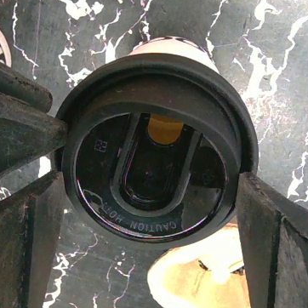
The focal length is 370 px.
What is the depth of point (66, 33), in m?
0.250
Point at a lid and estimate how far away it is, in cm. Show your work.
Position in the image: (152, 152)
Edge pixels: (106, 64), (205, 236)
Size in the image = sqrt((205 - 106)^2 + (236 - 64)^2) = 198 px
Actual size: about 8.1 cm
Depth = focal length * actual size / size in the image = 370 * 8.1 / 198 = 15.1 cm
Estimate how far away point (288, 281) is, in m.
0.088
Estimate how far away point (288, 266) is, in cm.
8.7
